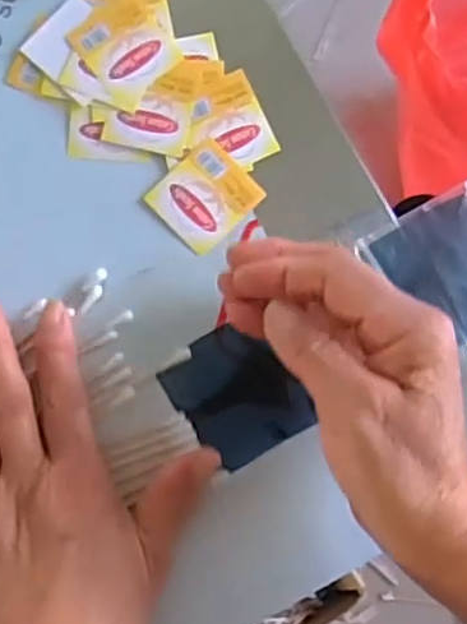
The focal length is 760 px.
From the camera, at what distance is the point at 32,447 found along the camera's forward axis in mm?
325

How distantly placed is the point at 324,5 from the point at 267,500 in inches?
26.64

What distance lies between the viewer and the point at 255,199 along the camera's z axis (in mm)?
363

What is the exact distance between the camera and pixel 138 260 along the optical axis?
35.7 cm

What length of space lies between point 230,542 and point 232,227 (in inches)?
5.71

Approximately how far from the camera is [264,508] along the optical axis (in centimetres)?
34.9

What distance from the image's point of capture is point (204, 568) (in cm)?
34.1

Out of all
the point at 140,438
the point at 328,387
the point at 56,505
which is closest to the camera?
the point at 328,387

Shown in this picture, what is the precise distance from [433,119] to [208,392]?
1.131 ft

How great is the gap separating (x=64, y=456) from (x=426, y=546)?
0.151 m

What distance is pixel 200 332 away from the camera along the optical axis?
13.95 inches

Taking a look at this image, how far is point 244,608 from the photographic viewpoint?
34.7 centimetres

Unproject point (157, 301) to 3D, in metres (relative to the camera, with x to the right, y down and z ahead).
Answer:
(-0.036, -0.005, 0.356)

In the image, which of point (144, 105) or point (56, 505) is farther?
point (144, 105)

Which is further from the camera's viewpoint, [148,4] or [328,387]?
[148,4]

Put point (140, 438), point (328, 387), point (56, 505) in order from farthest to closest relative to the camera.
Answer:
1. point (140, 438)
2. point (56, 505)
3. point (328, 387)

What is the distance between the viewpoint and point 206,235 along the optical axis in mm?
359

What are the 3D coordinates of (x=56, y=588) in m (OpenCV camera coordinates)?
(-0.069, 0.108, 0.293)

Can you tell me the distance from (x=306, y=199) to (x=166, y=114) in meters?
0.078

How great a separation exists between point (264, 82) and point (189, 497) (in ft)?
0.642

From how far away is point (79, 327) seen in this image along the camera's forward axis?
1.145ft

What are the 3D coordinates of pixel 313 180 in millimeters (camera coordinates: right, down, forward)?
(38, -62, 364)

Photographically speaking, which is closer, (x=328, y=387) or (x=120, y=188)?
(x=328, y=387)
